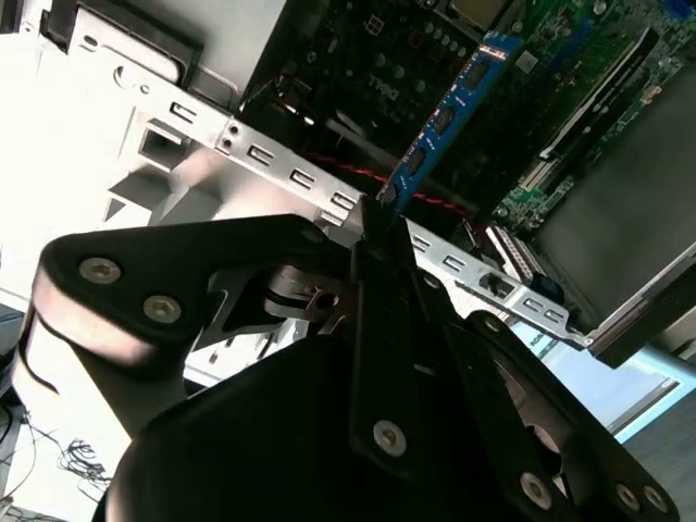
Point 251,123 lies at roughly 20.2 cm from the camera.
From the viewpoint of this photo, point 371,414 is 6.9 cm away.
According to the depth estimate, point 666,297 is 23.3 cm from the camera.
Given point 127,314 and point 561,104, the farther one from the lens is point 561,104.
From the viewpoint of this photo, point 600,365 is 45.2 cm away.
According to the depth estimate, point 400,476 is 6.2 cm from the camera.
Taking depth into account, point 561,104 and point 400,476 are 28.7 cm apart.
